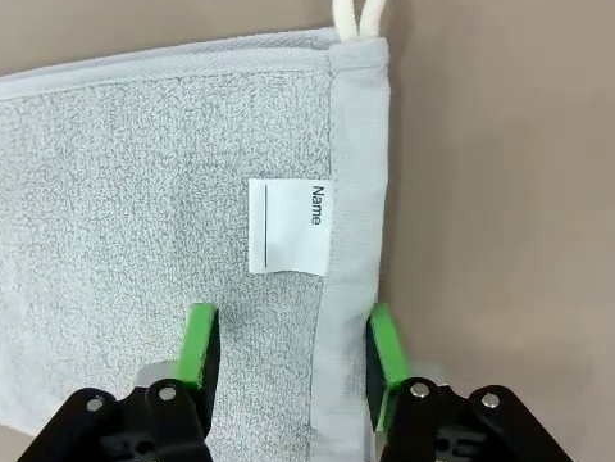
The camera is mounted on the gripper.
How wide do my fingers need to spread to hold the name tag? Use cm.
2.6
